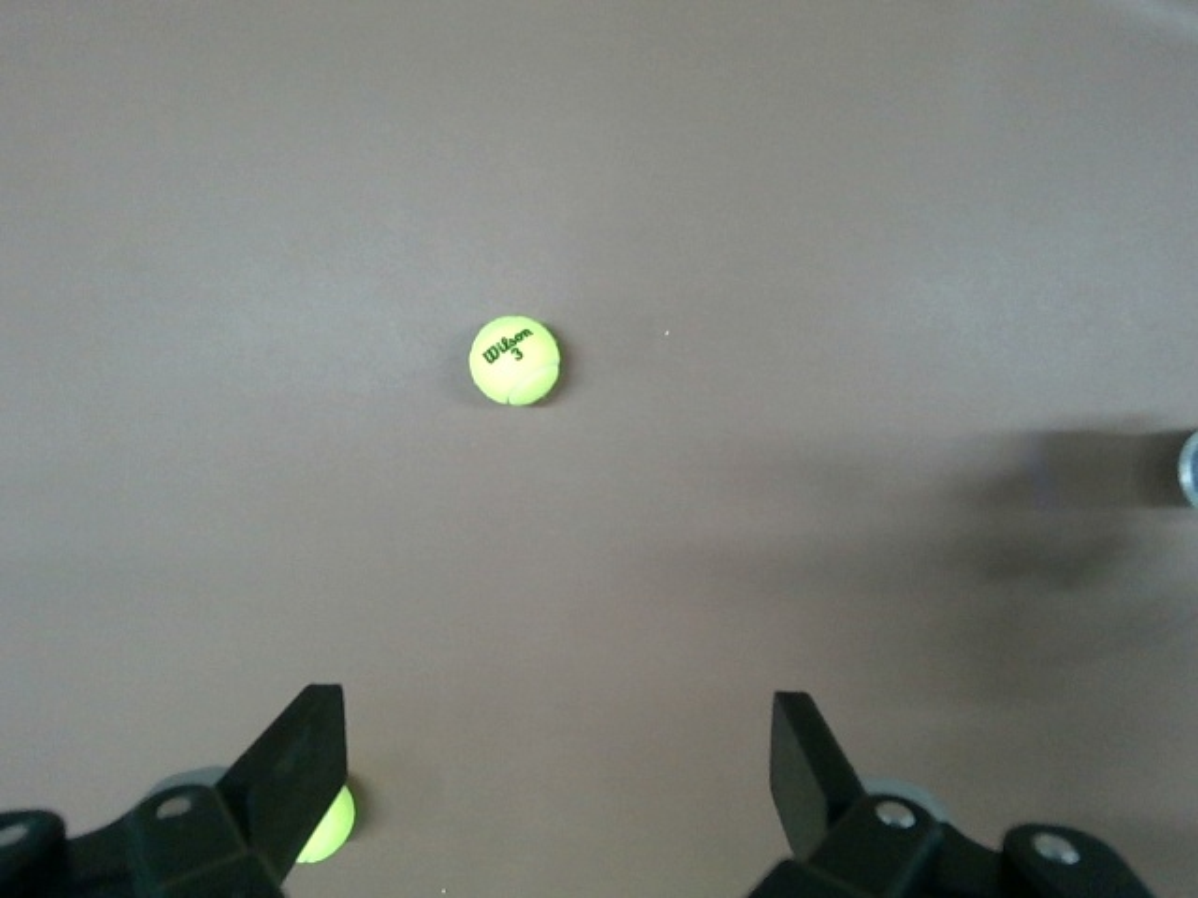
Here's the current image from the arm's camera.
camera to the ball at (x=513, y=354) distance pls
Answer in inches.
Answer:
About 21.1 inches.
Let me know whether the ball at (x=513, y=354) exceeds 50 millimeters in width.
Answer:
Yes.
